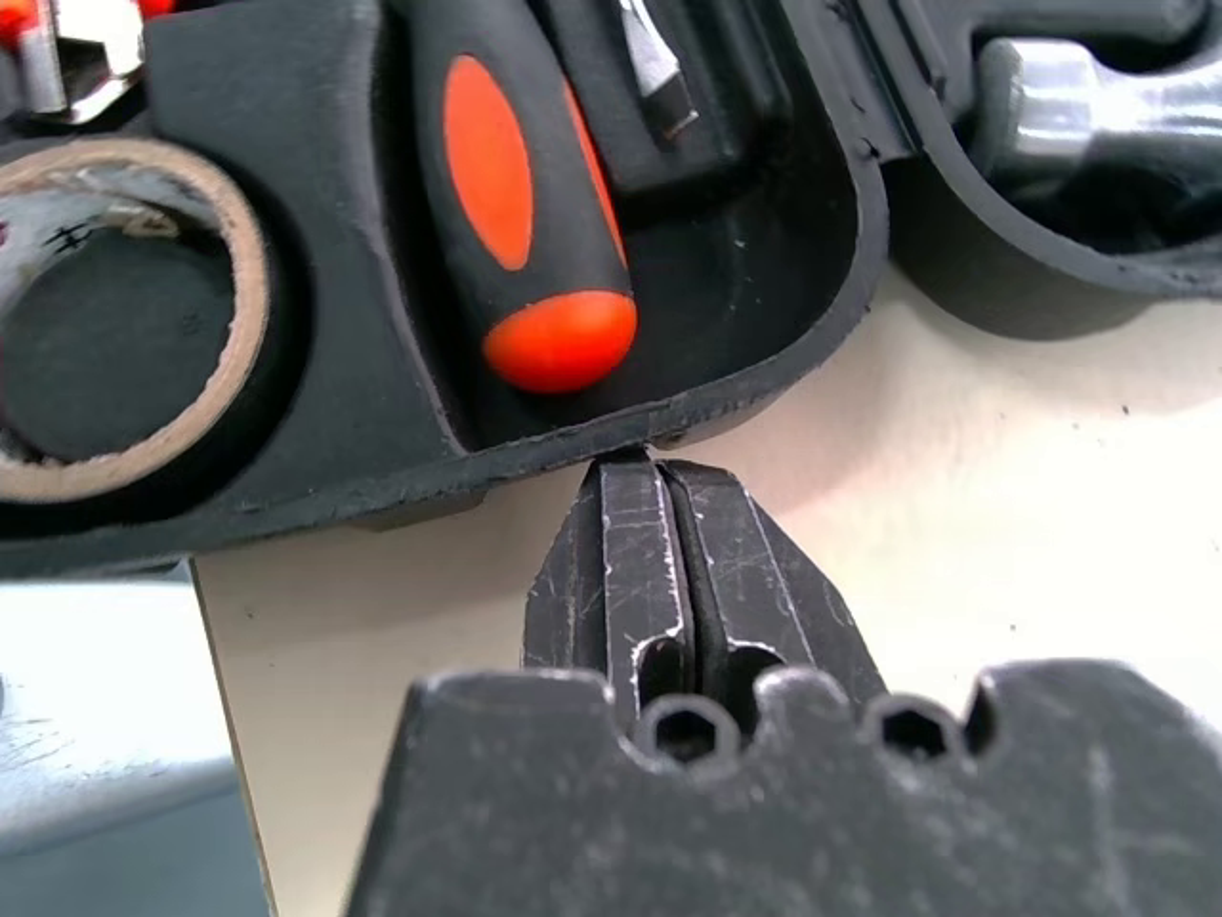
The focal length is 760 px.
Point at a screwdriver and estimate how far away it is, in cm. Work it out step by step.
Pixel: (520, 201)
Edges: (433, 210), (599, 163)
Size in the image = √((599 - 433)² + (210 - 163)²) = 173 px
Real size ≈ 2.6 cm
Distance from the camera = focal length × real size / size in the image = 760 × 2.6 / 173 = 11.4 cm
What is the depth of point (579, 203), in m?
0.111
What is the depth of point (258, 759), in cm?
11.2
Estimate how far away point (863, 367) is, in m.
0.132
